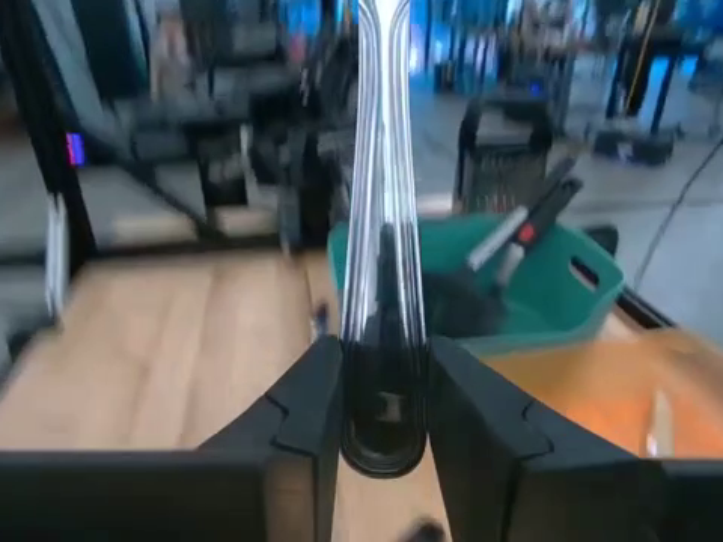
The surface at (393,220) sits 10 centimetres from the camera.
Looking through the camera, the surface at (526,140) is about 64 centimetres away.
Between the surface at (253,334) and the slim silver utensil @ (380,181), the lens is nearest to the slim silver utensil @ (380,181).
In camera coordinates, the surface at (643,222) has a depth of 304 centimetres.
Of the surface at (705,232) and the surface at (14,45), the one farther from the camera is the surface at (705,232).
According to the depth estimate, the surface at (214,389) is 50 centimetres from the camera.
